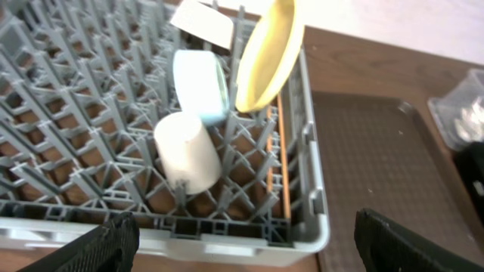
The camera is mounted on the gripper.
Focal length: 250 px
Operator: Estimate the gripper-frame move that brings the fingertips to the yellow plate @ 271,53.
Robot: 4.2 cm to the right, 1.9 cm up and 33.5 cm forward
